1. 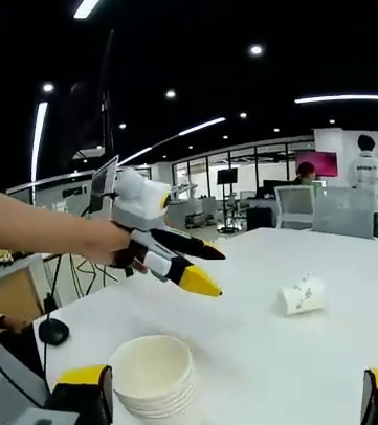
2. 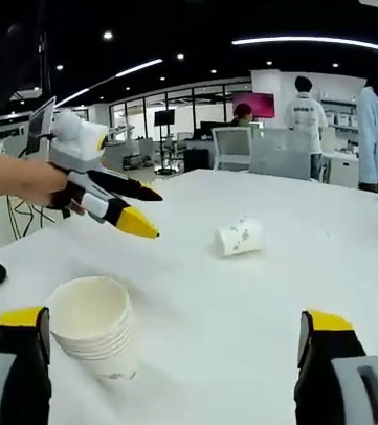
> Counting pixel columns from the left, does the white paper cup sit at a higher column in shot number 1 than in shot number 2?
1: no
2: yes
2
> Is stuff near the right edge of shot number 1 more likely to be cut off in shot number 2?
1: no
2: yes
1
